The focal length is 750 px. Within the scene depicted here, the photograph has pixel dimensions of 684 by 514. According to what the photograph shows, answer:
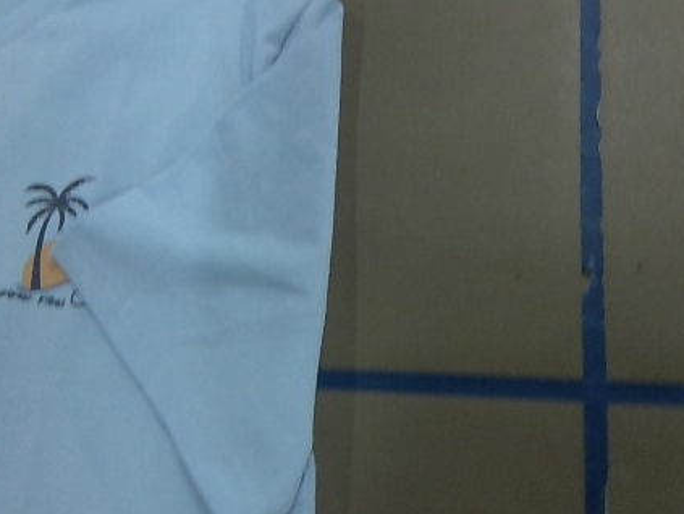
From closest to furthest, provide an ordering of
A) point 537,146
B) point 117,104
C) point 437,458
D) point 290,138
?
point 437,458
point 537,146
point 290,138
point 117,104

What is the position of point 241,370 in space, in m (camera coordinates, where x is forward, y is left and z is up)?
(0.355, 0.046, -0.053)

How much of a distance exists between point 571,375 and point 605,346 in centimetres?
2.0

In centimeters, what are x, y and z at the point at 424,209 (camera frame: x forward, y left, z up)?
(36.2, -4.0, 2.3)

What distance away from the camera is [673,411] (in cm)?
31.8

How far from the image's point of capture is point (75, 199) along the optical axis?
1.321 feet

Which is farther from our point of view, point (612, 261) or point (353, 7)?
point (353, 7)

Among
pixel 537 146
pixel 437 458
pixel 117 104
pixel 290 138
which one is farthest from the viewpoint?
pixel 117 104

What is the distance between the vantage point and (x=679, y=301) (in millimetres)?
327

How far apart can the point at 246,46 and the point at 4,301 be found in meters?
0.182

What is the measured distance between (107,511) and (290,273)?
137mm

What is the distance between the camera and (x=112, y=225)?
1.284 ft

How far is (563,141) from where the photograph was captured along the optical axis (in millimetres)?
355

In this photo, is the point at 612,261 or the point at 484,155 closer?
the point at 612,261

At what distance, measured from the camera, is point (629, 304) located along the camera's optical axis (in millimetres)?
331

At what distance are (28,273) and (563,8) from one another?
30.7cm

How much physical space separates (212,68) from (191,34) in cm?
2.5

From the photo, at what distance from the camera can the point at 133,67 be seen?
414mm

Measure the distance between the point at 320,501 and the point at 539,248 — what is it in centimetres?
15.2

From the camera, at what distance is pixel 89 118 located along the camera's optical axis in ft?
1.353

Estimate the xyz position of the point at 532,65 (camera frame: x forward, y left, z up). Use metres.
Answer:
(0.367, -0.096, 0.097)

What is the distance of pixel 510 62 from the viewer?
37.0cm

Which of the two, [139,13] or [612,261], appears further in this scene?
[139,13]
